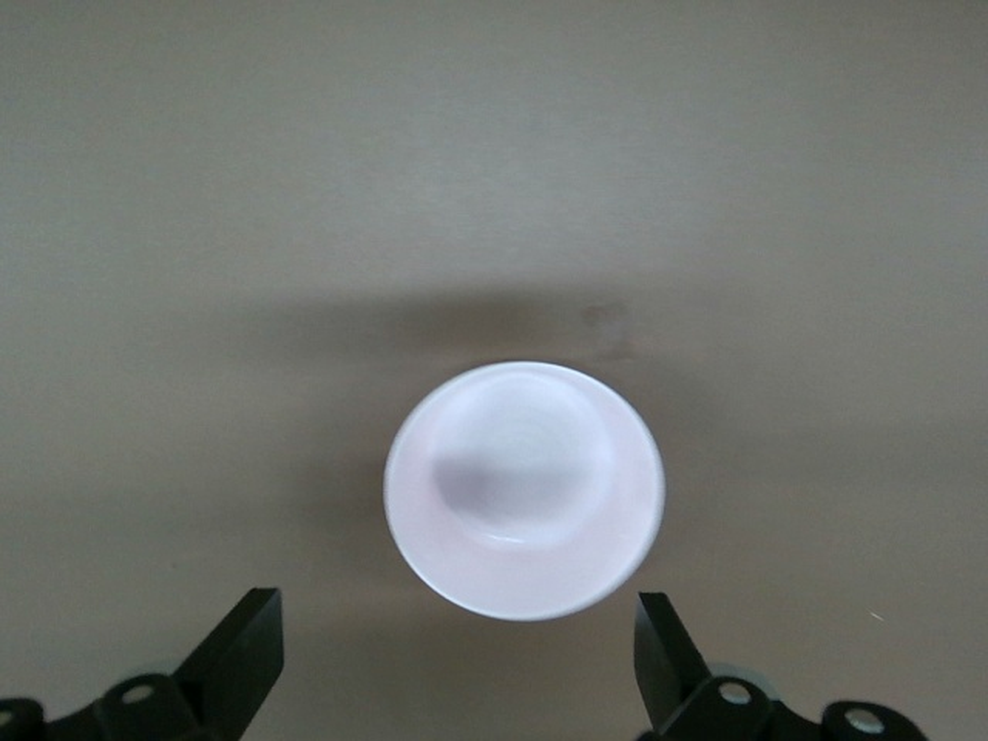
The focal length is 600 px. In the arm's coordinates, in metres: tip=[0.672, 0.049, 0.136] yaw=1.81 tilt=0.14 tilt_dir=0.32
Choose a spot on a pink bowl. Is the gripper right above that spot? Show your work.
Pink bowl: at (524, 488)
Going straight down, the gripper lands at: (474, 434)
Gap right in the image: about 0.025 m
Gap up in the image: about -0.031 m
Image right, in the arm's axes = (cos(yaw), sin(yaw)) = (cos(1.81), sin(1.81)) = (-0.237, 0.972)
Image up, in the arm's axes = (-sin(yaw), cos(yaw)) = (-0.972, -0.237)
Move = gap right * image right + gap up * image up = 0.025 * (-0.237, 0.972) + (-0.031) * (-0.972, -0.237) = (0.024, 0.032) m
New position = tip + move = (0.672, 0.049) + (0.024, 0.032) = (0.696, 0.081) m
Length of the move = sqrt(0.024^2 + 0.032^2) = 0.040 m
Lined up (within 0.02 m)? 0.040 >= 0.02, so no
